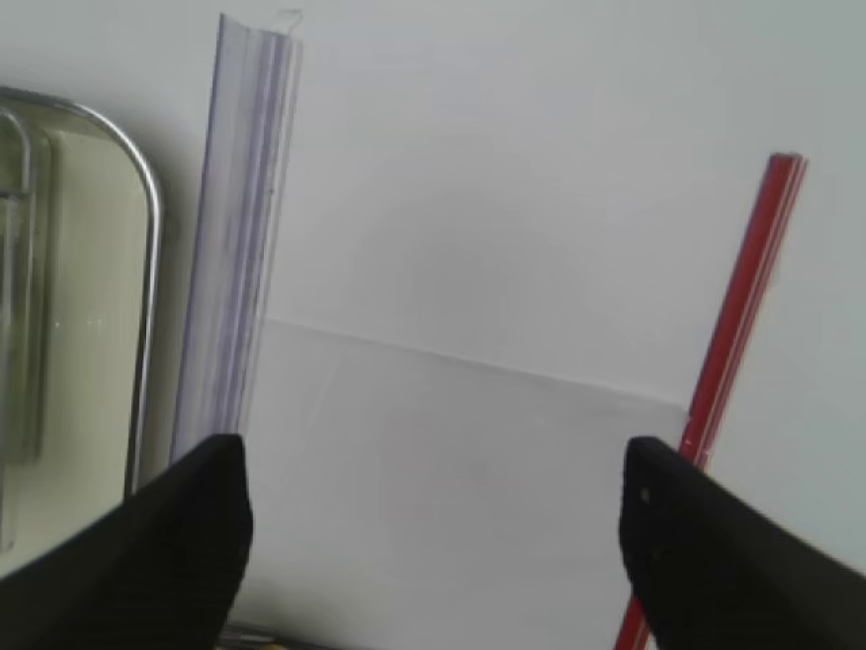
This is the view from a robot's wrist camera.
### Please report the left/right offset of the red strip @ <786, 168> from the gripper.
0.112 m to the right

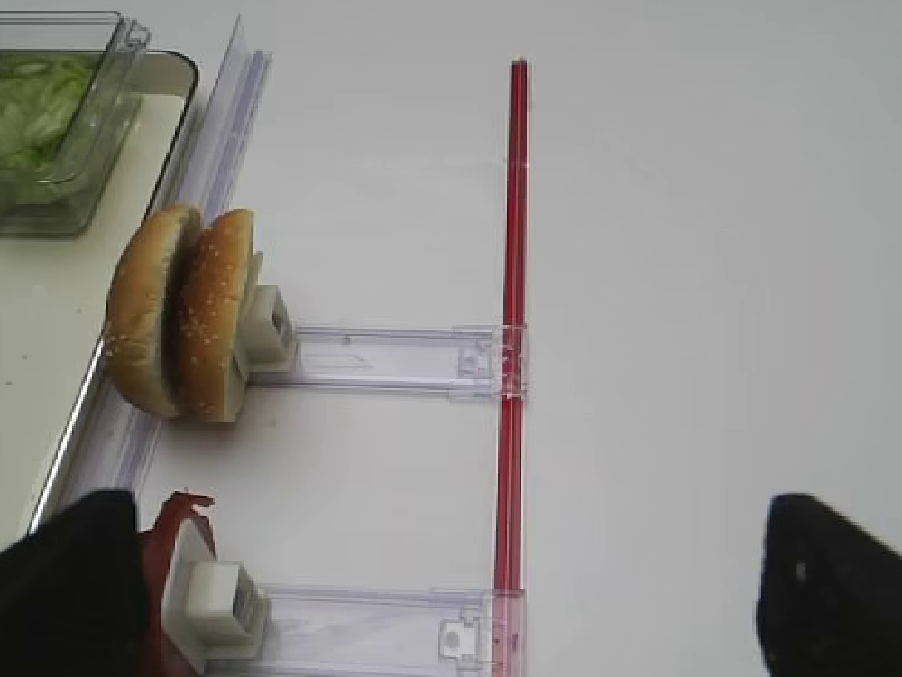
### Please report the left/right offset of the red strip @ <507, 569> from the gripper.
0.023 m to the right

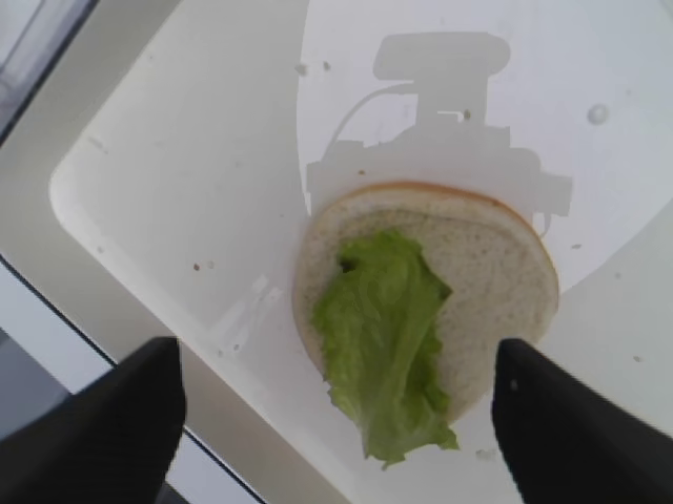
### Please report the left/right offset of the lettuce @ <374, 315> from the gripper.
0.012 m to the right

